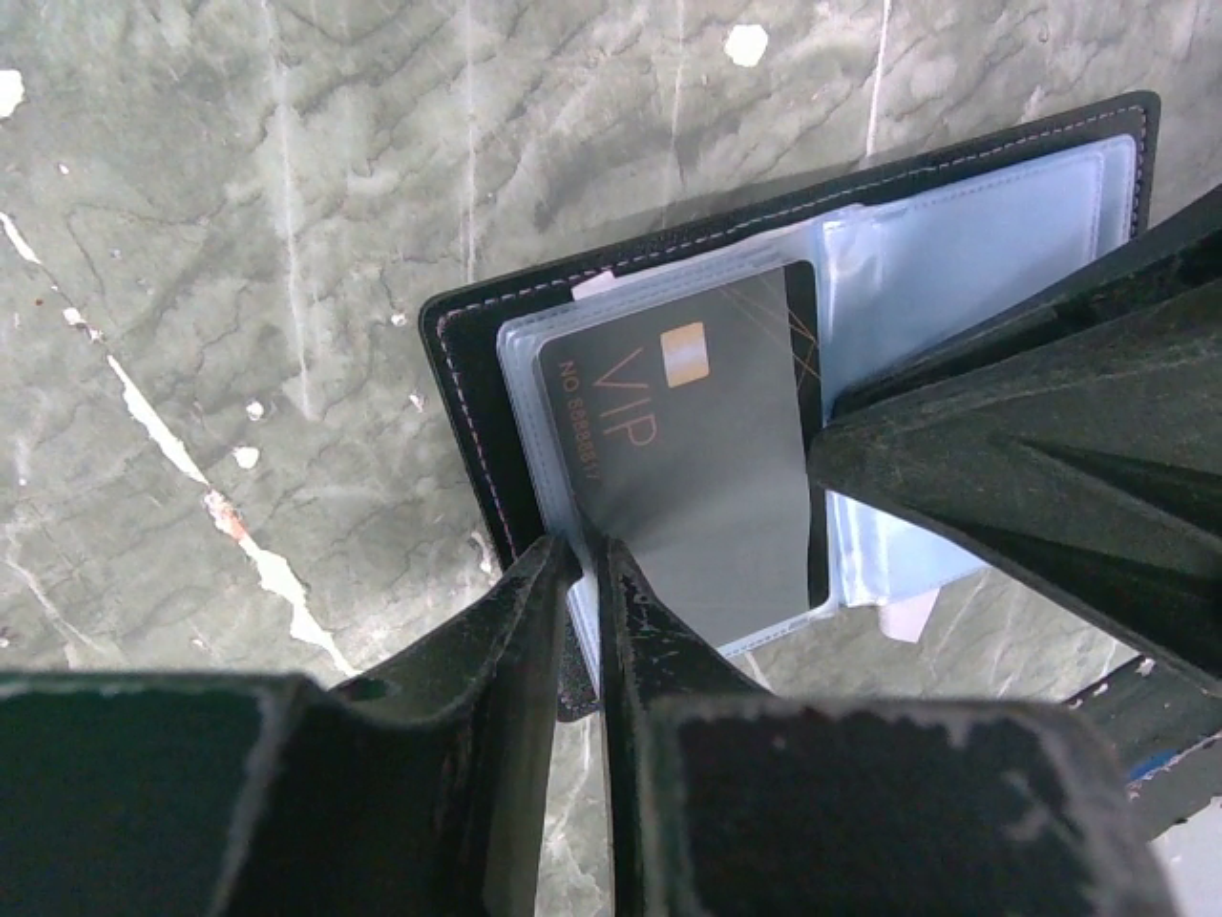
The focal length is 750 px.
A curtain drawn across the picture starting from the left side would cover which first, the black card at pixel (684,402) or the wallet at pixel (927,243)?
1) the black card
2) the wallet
1) the black card
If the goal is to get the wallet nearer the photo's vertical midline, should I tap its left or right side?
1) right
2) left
1) right
